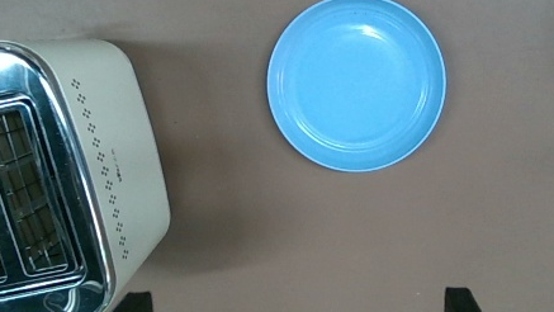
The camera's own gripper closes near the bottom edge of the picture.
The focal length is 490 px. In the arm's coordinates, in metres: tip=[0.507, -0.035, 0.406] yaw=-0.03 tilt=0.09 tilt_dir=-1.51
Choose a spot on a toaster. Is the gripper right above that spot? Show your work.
Toaster: pixel (52, 118)
Going straight down, the gripper lands at: (321, 106)
Error right in the image ≈ -0.211 m
Error up in the image ≈ 0.023 m, ignoring height (the point only appears below the landing spot because of the viewpoint)
Image right, in the arm's axes = (cos(yaw), sin(yaw)) = (cos(-0.03), sin(-0.03)) = (1.000, -0.030)
Image up, in the arm's axes = (-sin(yaw), cos(yaw)) = (0.030, 1.000)
Move = error right × image right + error up × image up = -0.211 × (1.000, -0.030) + 0.023 × (0.030, 1.000) = (-0.210, 0.029) m
Goal = tip + move = (0.507, -0.035) + (-0.210, 0.029) = (0.297, -0.006) m
Distance to move = √((-0.210)² + 0.029²) = 0.212 m
Lined up (within 0.02 m)? 0.212 ≥ 0.02, so no
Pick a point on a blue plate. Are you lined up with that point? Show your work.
Blue plate: pixel (356, 71)
Going straight down, the gripper lands at: (321, 106)
Error right in the image ≈ 0.041 m
Error up in the image ≈ 0.039 m
Image right, in the arm's axes = (cos(yaw), sin(yaw)) = (cos(-0.03), sin(-0.03)) = (1.000, -0.030)
Image up, in the arm's axes = (-sin(yaw), cos(yaw)) = (0.030, 1.000)
Move = error right × image right + error up × image up = 0.041 × (1.000, -0.030) + 0.039 × (0.030, 1.000) = (0.042, 0.038) m
Goal = tip + move = (0.507, -0.035) + (0.042, 0.038) = (0.549, 0.003) m
Distance to move = √(0.042² + 0.038²) = 0.057 m
Lined up (within 0.02 m)? 0.057 ≥ 0.02, so no
